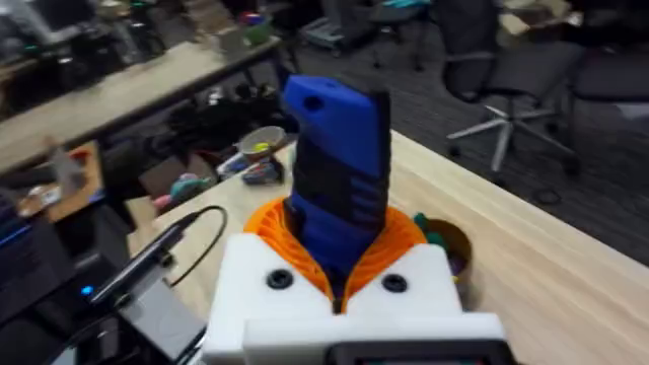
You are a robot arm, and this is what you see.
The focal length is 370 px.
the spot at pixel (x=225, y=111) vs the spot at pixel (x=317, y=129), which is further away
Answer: The spot at pixel (x=225, y=111)
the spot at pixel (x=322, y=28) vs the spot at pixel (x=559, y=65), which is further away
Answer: The spot at pixel (x=322, y=28)
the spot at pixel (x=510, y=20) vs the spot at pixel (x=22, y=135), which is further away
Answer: The spot at pixel (x=510, y=20)
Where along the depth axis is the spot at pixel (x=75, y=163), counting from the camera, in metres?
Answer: 1.51 m
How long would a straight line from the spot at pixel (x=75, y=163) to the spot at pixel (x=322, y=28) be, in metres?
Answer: 3.62 m
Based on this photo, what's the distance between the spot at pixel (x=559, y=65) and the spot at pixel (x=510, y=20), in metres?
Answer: 1.39 m
